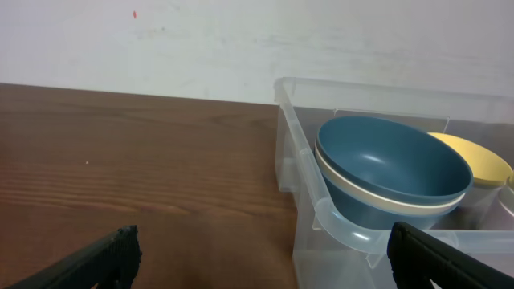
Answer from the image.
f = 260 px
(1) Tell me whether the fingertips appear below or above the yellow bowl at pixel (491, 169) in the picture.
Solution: The fingertips appear below the yellow bowl at pixel (491, 169) in the picture.
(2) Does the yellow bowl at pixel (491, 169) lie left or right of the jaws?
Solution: Confirmed: right.
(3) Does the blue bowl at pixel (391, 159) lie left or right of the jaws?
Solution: Confirmed: right.
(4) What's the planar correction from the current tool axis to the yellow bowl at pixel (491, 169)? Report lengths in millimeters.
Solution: You'd move 319 mm right and 114 mm down.
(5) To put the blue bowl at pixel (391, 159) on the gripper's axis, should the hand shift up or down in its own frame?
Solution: Move the gripper down.
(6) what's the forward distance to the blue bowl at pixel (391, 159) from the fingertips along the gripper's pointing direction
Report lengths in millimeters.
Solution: Around 238 mm to go.
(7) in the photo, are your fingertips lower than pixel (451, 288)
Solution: No.
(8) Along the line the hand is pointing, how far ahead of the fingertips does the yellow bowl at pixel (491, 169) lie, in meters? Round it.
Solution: Estimated 0.23 m.
